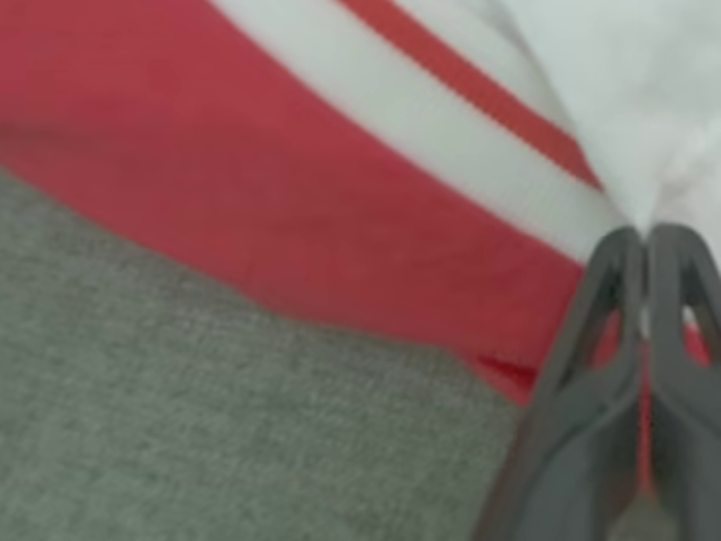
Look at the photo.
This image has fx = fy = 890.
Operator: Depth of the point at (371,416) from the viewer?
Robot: 0.125 metres.
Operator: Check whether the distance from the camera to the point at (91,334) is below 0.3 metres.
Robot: Yes
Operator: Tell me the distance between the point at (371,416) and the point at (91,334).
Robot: Approximately 0.039 metres.
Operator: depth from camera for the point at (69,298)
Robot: The depth is 0.137 metres.
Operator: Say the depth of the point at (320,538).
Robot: Somewhere near 0.120 metres.
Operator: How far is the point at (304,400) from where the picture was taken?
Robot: Roughly 0.127 metres from the viewpoint.
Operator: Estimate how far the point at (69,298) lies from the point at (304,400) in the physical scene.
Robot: It's about 0.035 metres.
